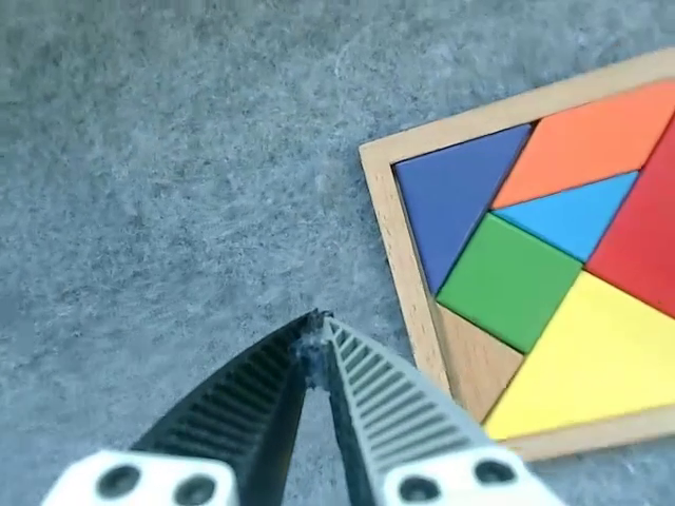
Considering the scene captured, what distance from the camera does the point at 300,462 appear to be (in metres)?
0.18

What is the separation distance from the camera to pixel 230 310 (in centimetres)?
18.3

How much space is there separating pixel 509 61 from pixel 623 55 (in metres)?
0.04

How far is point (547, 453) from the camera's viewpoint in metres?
0.16

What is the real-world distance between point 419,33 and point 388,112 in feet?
0.10

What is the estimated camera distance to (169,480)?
0.236 feet

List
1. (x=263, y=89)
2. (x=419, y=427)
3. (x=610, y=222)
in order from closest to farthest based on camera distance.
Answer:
(x=419, y=427) < (x=610, y=222) < (x=263, y=89)

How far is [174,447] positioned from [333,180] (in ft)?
0.38

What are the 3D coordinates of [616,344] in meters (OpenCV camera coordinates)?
(0.090, 0.029, 0.155)

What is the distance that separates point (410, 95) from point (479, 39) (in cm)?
3.0

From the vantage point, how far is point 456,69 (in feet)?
0.56

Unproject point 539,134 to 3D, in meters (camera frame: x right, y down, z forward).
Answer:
(0.067, -0.040, 0.158)

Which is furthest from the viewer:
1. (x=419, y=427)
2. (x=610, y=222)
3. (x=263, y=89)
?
(x=263, y=89)

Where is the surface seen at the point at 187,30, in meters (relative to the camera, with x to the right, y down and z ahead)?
(-0.058, -0.087, 0.185)

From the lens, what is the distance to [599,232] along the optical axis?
156 mm

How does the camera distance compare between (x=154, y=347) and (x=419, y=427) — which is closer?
(x=419, y=427)

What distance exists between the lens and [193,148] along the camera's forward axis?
185 millimetres

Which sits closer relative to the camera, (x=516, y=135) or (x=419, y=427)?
(x=419, y=427)

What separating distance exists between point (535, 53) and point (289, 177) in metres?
0.10

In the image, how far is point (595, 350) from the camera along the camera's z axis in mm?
156

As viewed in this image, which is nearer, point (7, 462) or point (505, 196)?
point (505, 196)

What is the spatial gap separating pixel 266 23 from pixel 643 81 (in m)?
0.13

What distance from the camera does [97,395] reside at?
19.0 centimetres
